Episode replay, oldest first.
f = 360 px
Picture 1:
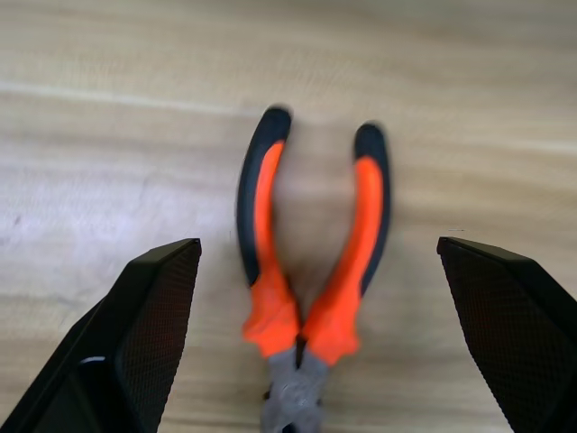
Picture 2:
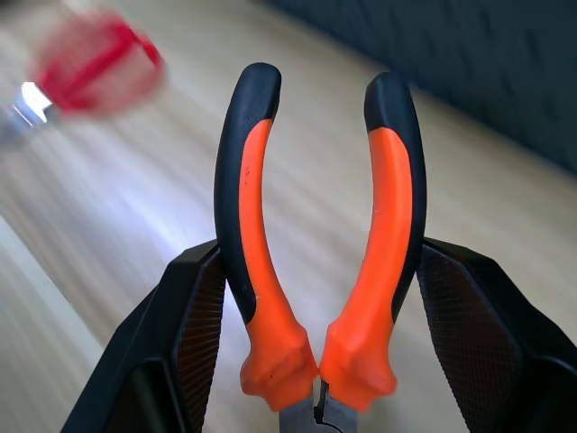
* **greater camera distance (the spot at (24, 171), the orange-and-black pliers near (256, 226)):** the spot at (24, 171)
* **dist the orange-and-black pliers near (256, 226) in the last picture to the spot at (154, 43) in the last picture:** 25.1 cm
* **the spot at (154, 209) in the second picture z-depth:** 20.9 cm
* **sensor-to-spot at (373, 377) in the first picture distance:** 14.8 cm
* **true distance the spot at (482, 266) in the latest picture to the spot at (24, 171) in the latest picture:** 26.0 cm
